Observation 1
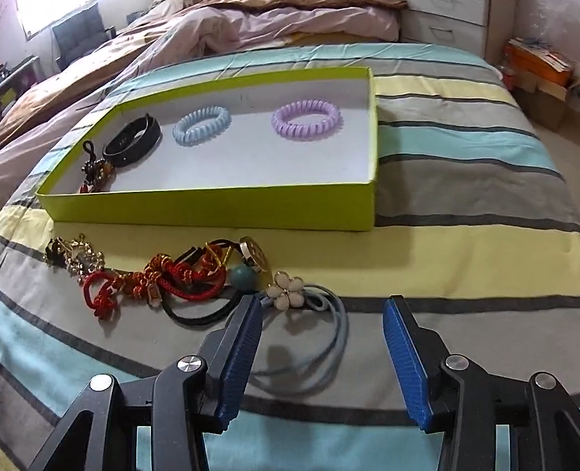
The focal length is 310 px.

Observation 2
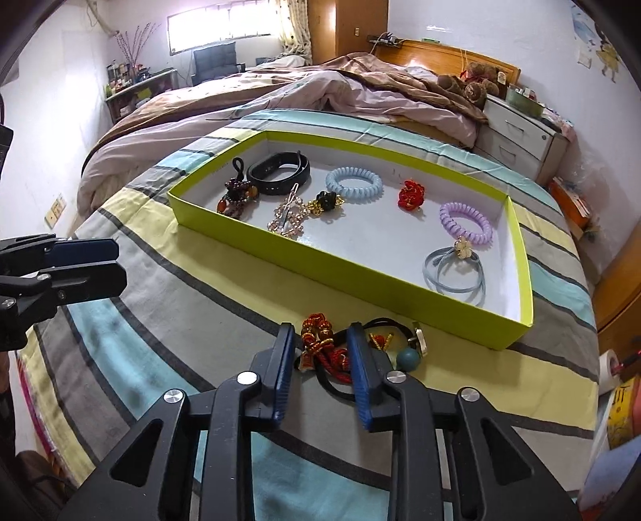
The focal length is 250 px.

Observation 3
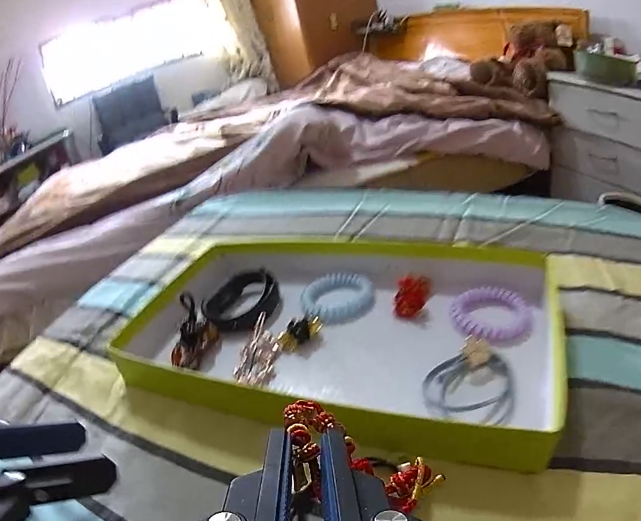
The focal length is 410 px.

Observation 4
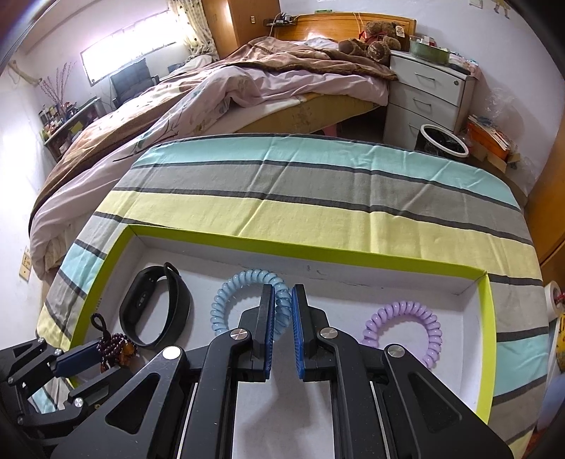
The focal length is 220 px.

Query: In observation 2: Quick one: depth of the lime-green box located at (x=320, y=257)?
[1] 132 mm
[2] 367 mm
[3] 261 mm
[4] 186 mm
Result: [1]
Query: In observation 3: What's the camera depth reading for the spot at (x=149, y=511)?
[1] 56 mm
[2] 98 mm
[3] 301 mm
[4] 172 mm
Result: [4]
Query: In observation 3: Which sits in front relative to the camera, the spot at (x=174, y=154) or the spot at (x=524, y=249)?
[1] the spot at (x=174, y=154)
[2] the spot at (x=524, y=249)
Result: [2]
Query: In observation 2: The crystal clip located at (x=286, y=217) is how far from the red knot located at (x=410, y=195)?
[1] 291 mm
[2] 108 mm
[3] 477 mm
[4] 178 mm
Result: [2]
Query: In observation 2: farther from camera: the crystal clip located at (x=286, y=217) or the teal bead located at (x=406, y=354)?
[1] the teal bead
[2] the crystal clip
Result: [2]
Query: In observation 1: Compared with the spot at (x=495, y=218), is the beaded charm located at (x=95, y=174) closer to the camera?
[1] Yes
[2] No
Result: [2]
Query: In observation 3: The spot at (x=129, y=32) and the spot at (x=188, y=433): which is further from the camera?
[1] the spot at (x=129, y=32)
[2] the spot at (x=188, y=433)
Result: [1]
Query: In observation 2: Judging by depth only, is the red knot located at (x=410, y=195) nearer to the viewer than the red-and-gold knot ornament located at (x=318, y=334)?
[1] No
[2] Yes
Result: [1]
